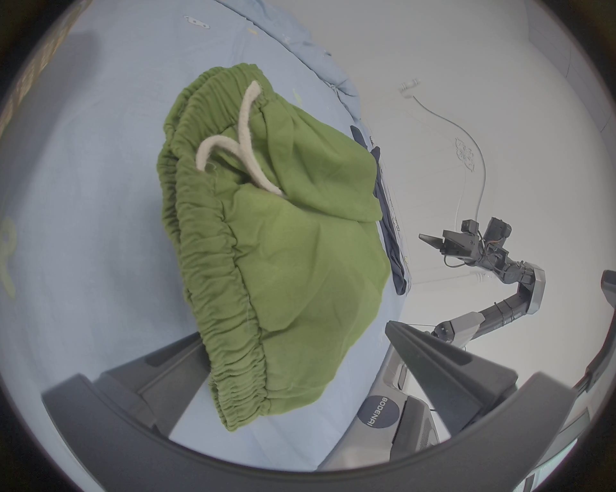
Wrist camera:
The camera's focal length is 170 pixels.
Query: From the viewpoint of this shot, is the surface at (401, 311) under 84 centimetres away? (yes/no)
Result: Yes.
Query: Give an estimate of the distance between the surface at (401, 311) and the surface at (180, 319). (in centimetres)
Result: 78.1
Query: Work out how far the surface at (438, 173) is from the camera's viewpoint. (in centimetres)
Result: 77.3
